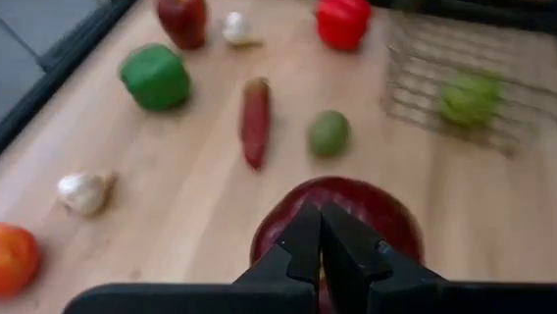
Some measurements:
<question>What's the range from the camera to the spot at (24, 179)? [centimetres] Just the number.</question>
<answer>40.6</answer>
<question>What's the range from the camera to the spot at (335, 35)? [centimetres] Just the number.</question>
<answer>48.1</answer>
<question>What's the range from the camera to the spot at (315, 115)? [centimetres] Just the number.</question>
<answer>44.3</answer>
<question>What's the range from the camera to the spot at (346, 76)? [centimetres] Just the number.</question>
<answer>48.1</answer>
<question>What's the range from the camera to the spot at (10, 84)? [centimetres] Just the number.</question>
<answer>171.9</answer>
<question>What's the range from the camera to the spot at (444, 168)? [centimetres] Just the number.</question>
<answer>39.0</answer>
